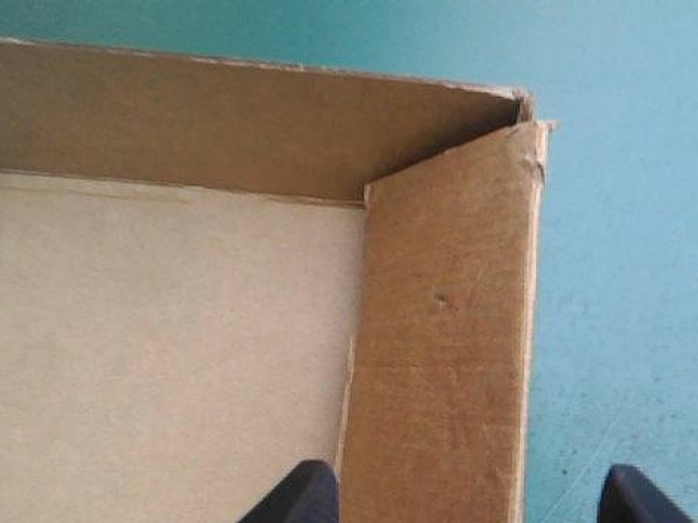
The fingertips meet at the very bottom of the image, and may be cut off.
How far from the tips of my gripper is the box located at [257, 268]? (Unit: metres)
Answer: 0.216 meters
